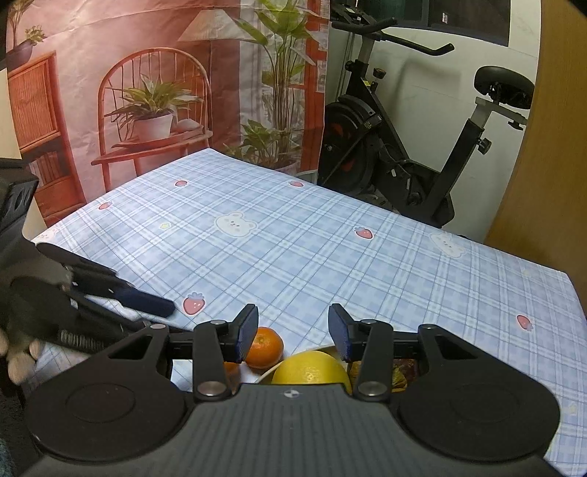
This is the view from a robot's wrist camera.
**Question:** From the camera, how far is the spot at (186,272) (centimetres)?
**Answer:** Estimated at 30.1 centimetres.

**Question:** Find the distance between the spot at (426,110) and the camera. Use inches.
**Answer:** 39.8 inches from the camera.

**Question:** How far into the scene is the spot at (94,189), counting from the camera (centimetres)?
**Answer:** Depth: 76.4 centimetres.

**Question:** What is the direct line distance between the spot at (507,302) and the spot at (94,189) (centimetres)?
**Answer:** 111.3 centimetres or so.

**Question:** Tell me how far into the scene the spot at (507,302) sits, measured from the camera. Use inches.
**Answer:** Roughly 10.6 inches.

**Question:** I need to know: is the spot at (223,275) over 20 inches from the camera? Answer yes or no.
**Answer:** no

